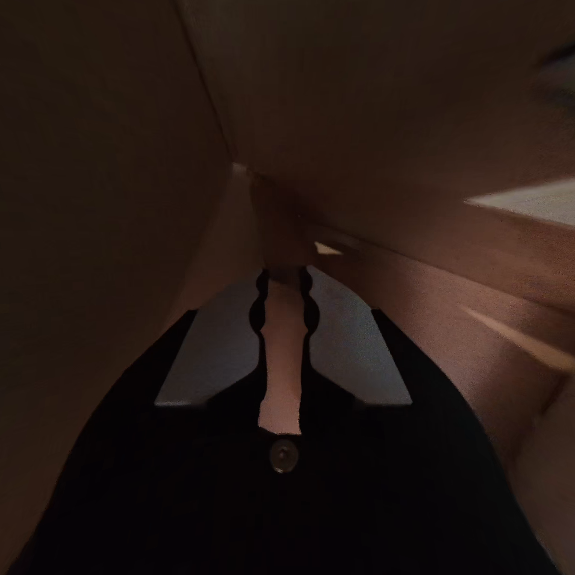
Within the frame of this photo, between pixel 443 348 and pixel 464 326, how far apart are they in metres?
0.020

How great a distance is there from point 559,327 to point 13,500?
282 millimetres

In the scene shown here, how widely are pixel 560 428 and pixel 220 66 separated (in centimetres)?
25.7

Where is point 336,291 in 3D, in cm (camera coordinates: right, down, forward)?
(2.1, 0.2, 10.5)

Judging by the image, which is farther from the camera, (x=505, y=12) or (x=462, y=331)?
(x=462, y=331)

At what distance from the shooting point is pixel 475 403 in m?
0.170

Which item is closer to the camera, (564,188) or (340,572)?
(340,572)

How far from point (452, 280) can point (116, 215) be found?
180 mm

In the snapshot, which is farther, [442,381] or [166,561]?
[442,381]

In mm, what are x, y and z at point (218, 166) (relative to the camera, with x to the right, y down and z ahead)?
(-36, -62, 125)

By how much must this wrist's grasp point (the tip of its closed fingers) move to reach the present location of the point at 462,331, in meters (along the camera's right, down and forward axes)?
(0.117, 0.039, 0.016)

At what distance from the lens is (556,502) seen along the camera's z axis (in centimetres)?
14.0

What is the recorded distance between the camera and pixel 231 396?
0.066 metres

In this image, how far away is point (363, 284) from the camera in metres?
0.175

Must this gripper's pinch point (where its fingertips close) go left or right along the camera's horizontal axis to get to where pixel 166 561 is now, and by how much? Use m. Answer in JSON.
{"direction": "left", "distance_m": 0.017}

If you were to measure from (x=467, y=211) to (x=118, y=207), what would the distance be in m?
0.116

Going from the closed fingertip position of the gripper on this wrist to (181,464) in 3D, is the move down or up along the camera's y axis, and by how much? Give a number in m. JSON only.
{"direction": "down", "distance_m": 0.045}

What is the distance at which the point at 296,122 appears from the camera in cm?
7.7

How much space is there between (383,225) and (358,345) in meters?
0.080

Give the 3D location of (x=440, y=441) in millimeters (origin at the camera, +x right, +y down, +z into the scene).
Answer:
(35, 35, 55)

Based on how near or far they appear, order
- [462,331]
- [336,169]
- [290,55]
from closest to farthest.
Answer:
[290,55], [336,169], [462,331]

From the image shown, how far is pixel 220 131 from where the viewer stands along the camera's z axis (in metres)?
0.108

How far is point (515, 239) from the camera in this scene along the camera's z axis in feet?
0.289

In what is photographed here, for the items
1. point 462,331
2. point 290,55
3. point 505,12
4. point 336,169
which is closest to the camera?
point 505,12

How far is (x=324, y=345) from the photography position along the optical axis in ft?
0.259

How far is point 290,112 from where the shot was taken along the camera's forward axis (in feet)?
0.242

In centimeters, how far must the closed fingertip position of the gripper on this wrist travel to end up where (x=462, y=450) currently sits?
10.9
